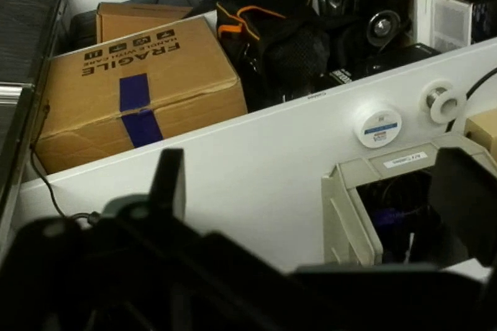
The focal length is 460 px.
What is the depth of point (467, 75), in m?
0.651
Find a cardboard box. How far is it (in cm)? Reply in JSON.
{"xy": [146, 87], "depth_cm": 73.9}
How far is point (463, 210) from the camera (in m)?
0.141
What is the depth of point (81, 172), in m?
0.607
